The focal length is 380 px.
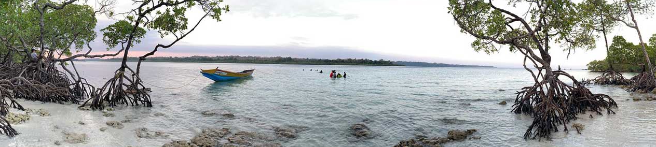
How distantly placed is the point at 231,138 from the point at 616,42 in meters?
47.6

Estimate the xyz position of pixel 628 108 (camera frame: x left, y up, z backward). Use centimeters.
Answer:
(-1055, -125, -1595)

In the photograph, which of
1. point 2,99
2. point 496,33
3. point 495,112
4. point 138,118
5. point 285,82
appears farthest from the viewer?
point 285,82

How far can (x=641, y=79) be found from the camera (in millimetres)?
25728

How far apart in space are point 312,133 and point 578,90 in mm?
9341

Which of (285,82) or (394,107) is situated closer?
(394,107)

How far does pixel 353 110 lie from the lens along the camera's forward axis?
15904mm

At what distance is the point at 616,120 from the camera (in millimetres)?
13063

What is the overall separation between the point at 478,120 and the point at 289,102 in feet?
26.0

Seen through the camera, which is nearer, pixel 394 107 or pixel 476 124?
pixel 476 124

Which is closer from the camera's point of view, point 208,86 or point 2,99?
point 2,99

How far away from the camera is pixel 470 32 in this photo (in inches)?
519

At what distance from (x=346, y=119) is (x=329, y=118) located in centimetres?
59

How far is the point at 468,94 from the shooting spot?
26.2 metres

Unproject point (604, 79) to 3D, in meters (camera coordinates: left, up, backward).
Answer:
(-19.61, -0.41, -31.91)

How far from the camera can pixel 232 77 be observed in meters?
31.1

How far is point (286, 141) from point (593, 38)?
18556 mm

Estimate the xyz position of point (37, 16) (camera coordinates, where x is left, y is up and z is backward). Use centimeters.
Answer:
(1329, 258, -1496)

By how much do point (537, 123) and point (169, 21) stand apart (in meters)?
11.4

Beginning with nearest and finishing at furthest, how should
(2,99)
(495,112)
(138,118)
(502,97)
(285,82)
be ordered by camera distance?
1. (2,99)
2. (138,118)
3. (495,112)
4. (502,97)
5. (285,82)

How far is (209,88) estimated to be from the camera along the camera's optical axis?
24.5 meters

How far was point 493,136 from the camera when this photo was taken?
1118cm

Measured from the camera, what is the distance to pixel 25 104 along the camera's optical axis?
1026cm
